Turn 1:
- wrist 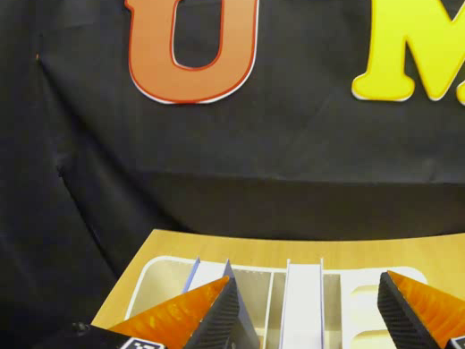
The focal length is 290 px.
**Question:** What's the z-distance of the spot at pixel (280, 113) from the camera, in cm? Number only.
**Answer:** 48.7

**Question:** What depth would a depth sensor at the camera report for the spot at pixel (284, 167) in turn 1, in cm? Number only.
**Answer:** 52.7

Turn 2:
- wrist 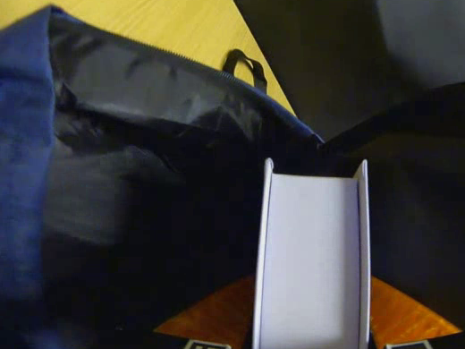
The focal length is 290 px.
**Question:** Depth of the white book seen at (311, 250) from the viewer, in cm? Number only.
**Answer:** 10.5

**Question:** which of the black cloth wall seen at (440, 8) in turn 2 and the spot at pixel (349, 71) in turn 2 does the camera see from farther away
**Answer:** spot at pixel (349, 71) in turn 2

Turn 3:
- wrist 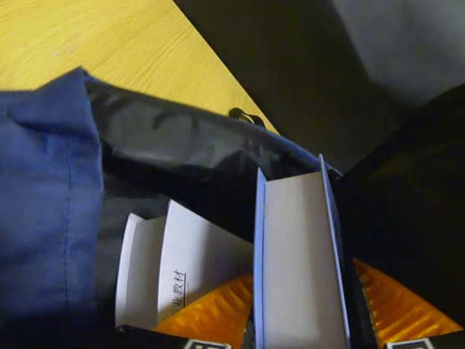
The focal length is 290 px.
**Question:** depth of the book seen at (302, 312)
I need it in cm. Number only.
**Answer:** 10.1

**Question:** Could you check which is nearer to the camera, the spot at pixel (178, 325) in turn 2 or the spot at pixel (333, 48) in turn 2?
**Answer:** spot at pixel (178, 325) in turn 2

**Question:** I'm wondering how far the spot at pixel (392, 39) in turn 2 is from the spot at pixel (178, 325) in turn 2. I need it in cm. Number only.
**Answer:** 42.7

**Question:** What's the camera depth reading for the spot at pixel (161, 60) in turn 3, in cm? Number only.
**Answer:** 27.1

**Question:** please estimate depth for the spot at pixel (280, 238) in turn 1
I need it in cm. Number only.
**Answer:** 62.2

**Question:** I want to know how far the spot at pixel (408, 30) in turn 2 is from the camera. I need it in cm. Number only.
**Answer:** 29.1

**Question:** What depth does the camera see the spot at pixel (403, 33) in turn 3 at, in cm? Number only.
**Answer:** 30.7

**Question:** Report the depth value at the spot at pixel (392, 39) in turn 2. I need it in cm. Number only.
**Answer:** 31.3

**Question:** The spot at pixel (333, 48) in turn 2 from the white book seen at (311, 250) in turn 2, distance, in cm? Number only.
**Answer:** 36.6

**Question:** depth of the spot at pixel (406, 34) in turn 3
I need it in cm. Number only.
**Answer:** 30.7

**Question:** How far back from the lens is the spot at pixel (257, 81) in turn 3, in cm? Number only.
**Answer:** 42.1

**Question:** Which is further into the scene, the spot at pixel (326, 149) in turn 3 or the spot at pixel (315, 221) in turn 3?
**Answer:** spot at pixel (326, 149) in turn 3

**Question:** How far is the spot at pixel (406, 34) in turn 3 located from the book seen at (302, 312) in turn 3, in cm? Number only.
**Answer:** 41.7

